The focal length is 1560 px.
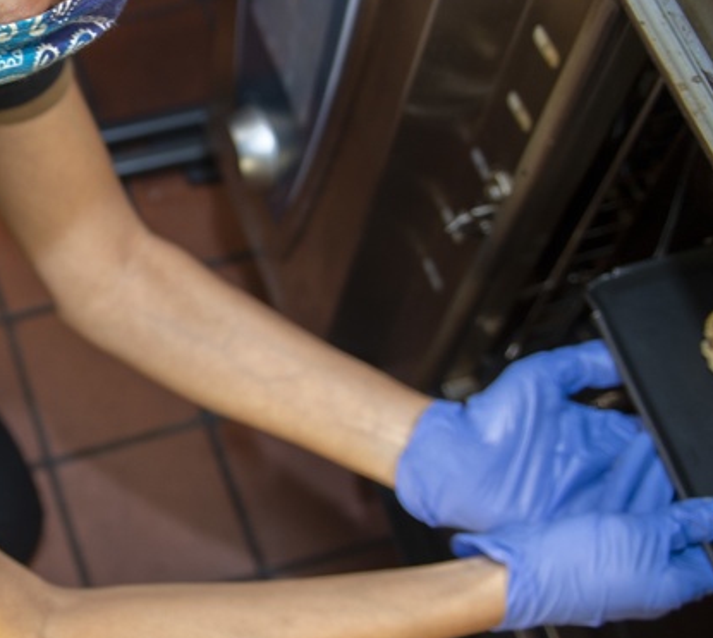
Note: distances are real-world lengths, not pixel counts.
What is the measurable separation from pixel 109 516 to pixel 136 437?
112mm

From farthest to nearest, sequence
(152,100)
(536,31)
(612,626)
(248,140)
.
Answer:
(152,100), (248,140), (612,626), (536,31)

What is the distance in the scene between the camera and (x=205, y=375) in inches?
57.5

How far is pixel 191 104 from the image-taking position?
7.25 ft

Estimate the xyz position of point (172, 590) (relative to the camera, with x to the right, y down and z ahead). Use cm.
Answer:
(-15, 22, 128)

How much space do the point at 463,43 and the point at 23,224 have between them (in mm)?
468

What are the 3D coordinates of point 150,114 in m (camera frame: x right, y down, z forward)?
(-0.29, -0.29, 2.18)

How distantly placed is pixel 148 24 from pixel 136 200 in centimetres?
29

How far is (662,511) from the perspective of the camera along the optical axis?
1.20m

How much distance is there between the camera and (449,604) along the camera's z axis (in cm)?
125

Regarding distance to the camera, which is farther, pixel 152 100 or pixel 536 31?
pixel 152 100

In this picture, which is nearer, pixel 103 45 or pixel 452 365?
pixel 452 365

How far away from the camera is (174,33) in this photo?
2273mm

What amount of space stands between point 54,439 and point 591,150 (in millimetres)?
1008

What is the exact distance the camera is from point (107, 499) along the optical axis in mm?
1968

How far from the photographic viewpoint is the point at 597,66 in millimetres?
1131

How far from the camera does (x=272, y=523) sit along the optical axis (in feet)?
6.47

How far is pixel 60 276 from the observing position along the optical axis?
1.47 metres

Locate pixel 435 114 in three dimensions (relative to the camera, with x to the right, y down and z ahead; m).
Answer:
(0.07, -0.17, 1.32)

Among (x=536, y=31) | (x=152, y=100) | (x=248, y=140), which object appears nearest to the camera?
(x=536, y=31)

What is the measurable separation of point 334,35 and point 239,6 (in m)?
0.32

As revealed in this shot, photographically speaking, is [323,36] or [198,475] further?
[198,475]

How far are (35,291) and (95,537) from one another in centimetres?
36
